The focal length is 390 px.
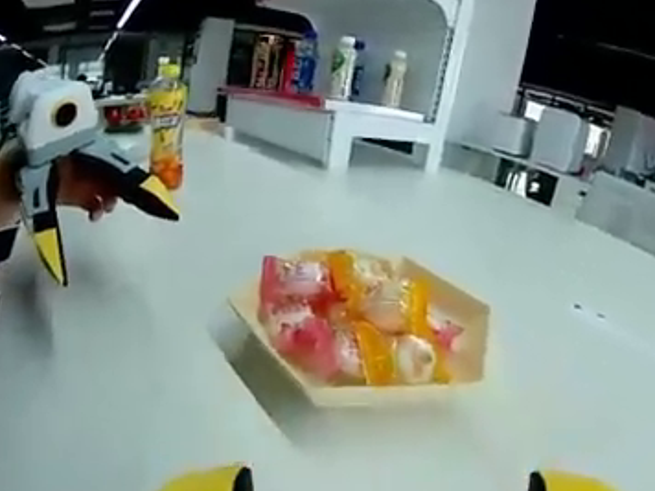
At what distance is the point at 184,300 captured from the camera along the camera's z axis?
13.13 inches

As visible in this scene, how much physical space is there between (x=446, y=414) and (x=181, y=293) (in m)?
0.253

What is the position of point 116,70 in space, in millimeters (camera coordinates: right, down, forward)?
(-3331, -2740, 4935)

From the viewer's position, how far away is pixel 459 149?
105.48 inches

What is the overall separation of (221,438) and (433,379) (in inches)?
5.89

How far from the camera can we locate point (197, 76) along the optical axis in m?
5.719

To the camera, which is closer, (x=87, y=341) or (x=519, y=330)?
(x=87, y=341)

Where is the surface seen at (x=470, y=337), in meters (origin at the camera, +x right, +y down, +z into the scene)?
(0.119, 0.077, 0.303)

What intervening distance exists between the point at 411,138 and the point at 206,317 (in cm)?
84.0

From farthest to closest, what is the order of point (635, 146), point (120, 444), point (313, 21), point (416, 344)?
point (635, 146), point (313, 21), point (416, 344), point (120, 444)

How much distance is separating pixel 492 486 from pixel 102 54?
6.578 metres

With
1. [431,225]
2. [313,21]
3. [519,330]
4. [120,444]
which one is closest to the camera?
[120,444]

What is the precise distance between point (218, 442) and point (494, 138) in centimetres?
271.6

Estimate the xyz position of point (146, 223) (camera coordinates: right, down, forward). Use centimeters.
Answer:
(-24.9, -3.5, 49.0)

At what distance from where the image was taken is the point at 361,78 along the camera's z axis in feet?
3.692

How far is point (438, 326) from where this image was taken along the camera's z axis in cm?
28.5

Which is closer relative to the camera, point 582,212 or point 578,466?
point 578,466

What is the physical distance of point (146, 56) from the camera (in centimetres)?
509.9

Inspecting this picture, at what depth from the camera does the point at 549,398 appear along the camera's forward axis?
253mm

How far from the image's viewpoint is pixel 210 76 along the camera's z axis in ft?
19.187

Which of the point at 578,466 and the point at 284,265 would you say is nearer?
the point at 578,466

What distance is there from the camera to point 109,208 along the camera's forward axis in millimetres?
347

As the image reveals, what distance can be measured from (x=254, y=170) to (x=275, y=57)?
0.660m
